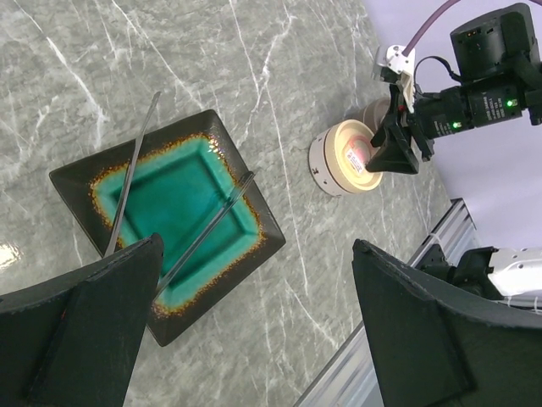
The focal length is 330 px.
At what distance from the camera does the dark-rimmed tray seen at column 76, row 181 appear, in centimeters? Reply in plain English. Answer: From where the picture was taken, the dark-rimmed tray seen at column 76, row 181 is about 32.2 cm away.
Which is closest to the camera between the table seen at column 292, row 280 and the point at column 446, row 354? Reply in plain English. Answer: Of the table seen at column 292, row 280 and the point at column 446, row 354, the one in front from the camera's view is the point at column 446, row 354.
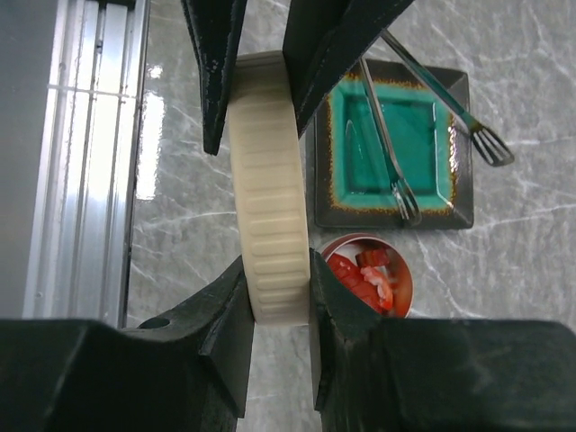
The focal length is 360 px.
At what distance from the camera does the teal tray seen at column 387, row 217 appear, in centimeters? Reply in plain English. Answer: From where the picture was taken, the teal tray seen at column 387, row 217 is about 42.3 cm away.
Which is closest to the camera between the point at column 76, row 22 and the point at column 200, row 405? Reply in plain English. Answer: Of the point at column 76, row 22 and the point at column 200, row 405, the one in front from the camera's view is the point at column 200, row 405.
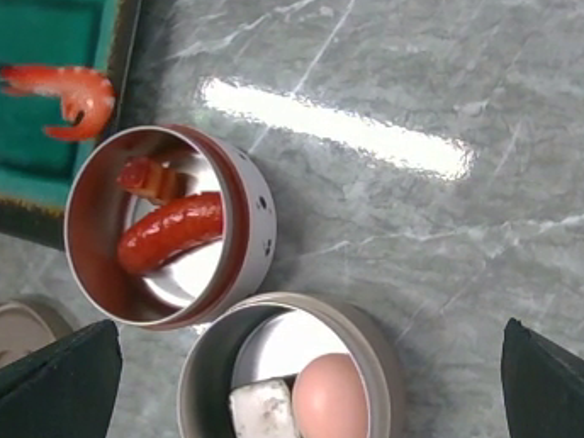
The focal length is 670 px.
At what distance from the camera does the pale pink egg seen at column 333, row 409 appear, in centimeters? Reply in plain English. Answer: From where the picture was taken, the pale pink egg seen at column 333, row 409 is about 32.3 cm away.
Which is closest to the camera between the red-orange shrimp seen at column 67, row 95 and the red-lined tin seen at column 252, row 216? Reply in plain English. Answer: Of the red-orange shrimp seen at column 67, row 95 and the red-lined tin seen at column 252, row 216, the one in front from the camera's view is the red-lined tin.
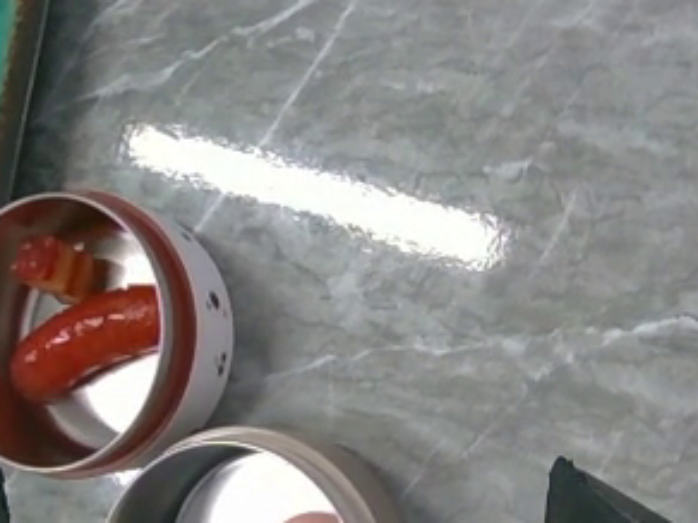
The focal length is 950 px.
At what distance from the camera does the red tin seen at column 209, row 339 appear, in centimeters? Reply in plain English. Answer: From where the picture was taken, the red tin seen at column 209, row 339 is about 36.5 cm away.
